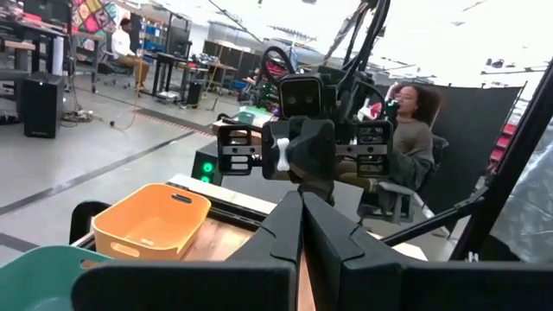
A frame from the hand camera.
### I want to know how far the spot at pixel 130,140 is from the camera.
Roughly 3399 millimeters.

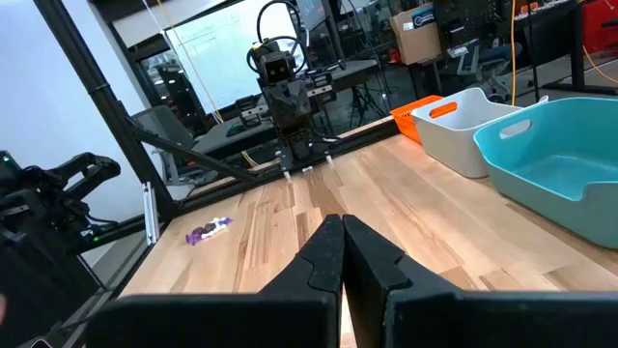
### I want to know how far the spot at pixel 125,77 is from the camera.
Roughly 3274 millimeters.

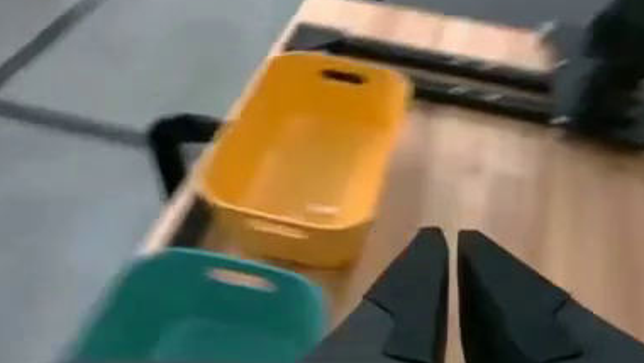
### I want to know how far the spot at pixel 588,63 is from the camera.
Roughly 625 millimeters.

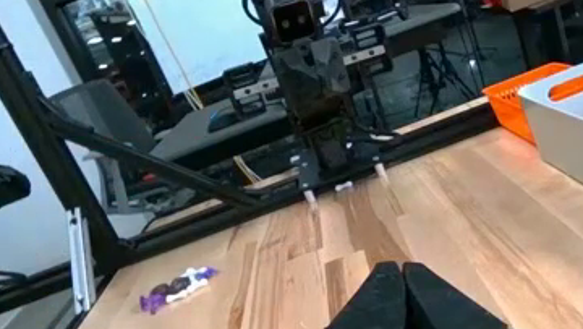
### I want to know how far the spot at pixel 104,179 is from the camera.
Roughly 2927 millimeters.

